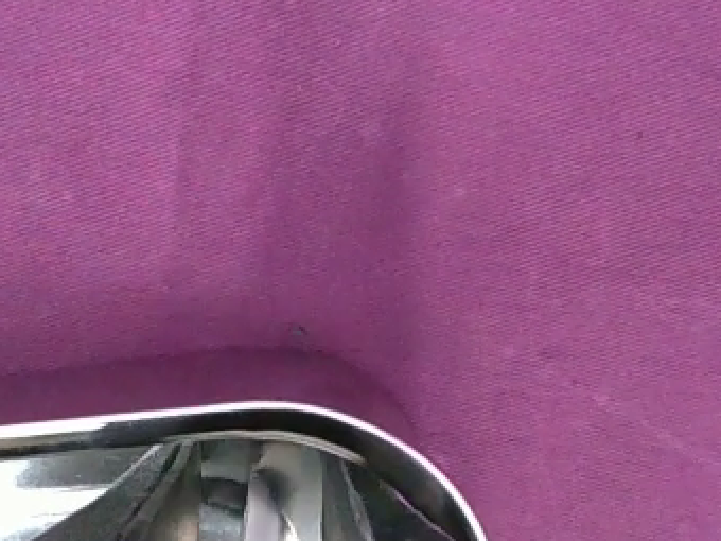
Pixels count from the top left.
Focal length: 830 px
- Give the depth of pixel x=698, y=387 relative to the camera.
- Maybe 0.144 meters.
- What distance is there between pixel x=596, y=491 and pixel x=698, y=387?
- They're about 0.025 meters apart.
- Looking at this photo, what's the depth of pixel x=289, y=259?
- Maybe 0.138 meters.
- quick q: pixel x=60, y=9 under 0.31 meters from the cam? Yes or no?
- yes
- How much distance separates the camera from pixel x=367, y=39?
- About 0.130 meters from the camera.
